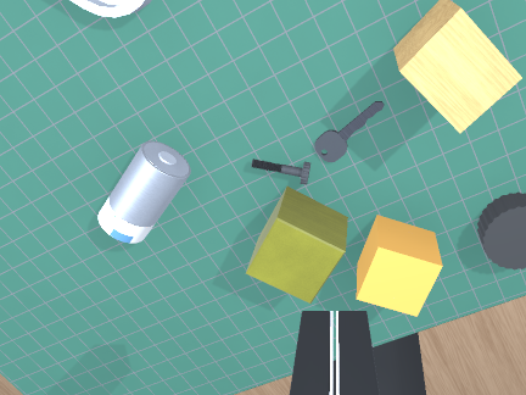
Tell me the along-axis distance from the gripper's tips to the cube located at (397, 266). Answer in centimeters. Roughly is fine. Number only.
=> 16
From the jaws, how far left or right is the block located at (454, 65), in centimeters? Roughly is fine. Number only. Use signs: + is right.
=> +6
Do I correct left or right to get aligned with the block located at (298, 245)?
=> left
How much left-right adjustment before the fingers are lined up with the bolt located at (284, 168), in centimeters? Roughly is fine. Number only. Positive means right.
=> -3
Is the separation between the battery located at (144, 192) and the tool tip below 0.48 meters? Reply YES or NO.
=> YES
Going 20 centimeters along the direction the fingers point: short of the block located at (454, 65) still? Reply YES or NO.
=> NO
